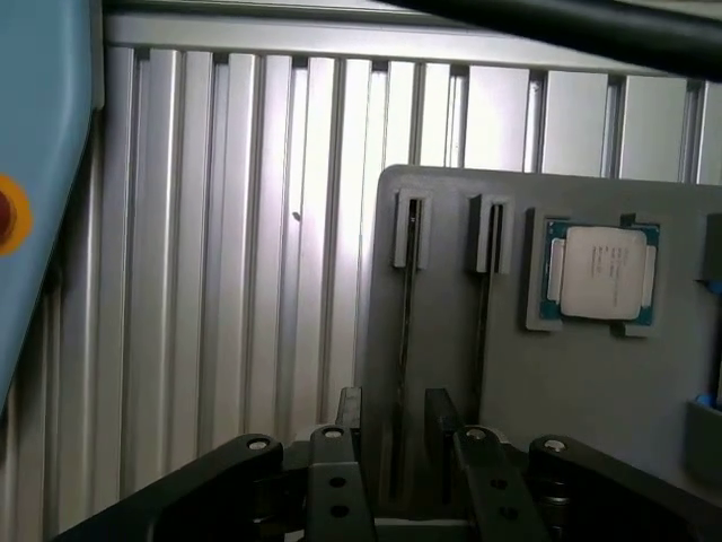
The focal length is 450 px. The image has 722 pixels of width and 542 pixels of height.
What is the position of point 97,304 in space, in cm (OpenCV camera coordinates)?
(-13.7, 1.5, 23.0)

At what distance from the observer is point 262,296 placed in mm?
230

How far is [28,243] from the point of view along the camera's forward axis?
19.1cm

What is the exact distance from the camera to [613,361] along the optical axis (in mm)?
219

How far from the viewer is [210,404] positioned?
0.760ft

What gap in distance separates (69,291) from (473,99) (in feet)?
0.758

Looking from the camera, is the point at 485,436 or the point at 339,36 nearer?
the point at 485,436

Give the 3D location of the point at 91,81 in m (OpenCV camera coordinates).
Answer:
(-0.119, -0.086, 0.195)

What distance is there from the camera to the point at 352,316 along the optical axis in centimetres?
23.0

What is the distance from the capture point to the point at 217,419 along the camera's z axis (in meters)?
0.232

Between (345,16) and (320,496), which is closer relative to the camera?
(320,496)

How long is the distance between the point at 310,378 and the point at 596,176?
7.03 inches

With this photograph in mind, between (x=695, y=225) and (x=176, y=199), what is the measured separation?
26.1 centimetres

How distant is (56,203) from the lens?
19.4 cm

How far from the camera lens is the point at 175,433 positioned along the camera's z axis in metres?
0.232

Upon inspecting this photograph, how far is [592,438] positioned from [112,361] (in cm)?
25.0

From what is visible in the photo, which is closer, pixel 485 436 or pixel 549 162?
pixel 485 436

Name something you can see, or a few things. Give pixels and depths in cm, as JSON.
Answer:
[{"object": "gray tray", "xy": [632, 394], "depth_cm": 22.0}, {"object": "ram", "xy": [404, 295], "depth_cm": 21.8}]
